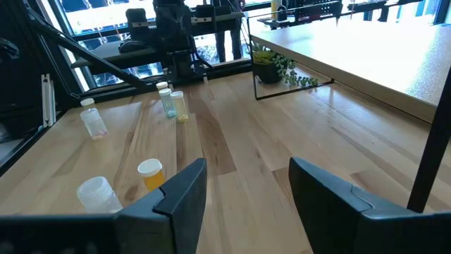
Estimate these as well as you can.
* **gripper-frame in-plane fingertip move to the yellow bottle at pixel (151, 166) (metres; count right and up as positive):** -0.103, -0.081
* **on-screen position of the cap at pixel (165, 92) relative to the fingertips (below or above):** above
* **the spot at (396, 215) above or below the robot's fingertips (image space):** below
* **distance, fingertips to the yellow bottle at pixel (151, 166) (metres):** 0.190
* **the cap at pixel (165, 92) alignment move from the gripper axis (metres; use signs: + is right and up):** -0.152, -0.046
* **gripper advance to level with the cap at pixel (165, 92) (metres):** 0.392
